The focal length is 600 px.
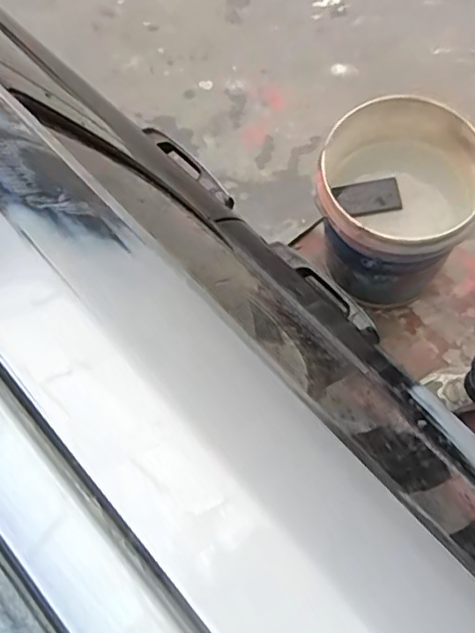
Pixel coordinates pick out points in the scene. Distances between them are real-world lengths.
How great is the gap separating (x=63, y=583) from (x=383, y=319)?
120.8 centimetres

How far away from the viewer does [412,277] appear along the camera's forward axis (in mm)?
1176

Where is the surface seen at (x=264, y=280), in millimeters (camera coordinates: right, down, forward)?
(43, -51, 859)

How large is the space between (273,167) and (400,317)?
1176mm

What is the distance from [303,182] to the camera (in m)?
2.319

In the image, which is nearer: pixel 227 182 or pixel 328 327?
pixel 328 327

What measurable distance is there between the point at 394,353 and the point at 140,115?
1599 millimetres

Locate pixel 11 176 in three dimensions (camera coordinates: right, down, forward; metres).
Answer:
(-0.116, -0.073, 0.334)

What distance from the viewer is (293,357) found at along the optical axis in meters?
0.803

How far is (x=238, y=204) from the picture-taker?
2.292m

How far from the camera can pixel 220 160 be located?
235.1 cm

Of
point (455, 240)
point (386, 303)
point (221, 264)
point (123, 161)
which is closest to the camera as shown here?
point (123, 161)

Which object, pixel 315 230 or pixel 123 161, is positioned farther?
pixel 315 230

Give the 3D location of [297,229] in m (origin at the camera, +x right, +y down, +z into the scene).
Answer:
(0.230, -0.319, 2.212)

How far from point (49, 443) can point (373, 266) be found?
98.1 cm

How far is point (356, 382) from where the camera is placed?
78.8 centimetres

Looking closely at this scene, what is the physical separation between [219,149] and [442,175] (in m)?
1.349

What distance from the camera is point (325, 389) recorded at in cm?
78.4

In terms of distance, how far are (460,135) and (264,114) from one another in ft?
4.823

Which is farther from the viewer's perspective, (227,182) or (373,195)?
(227,182)

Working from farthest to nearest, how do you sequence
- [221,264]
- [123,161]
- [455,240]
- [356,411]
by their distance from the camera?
[455,240]
[221,264]
[356,411]
[123,161]

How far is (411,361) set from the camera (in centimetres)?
133.3

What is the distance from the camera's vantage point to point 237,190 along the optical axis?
2301mm
